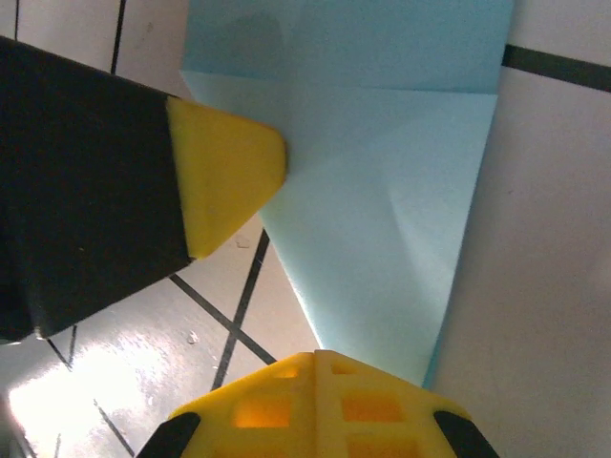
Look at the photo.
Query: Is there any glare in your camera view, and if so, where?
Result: Yes, at the lower left.
Query: Work out how far the paper located at x=382, y=191 is from the camera's viewpoint.
Result: 0.094 m
Query: depth of the surface at x=278, y=350
Result: 0.119 m
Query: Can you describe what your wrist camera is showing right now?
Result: A light-blue, creased sheet lies on a pale surface crossed by dark lines. A black object with a yellow end comes in from the left and overlaps the sheet's edge. Yellow gripper fingers with openings in them show at the bottom of the view.
Query: Please determine whether the surface at x=48, y=59 is closer to the camera than the surface at x=225, y=187.
Result: yes
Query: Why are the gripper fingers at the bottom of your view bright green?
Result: They aren't green; they're yellow.
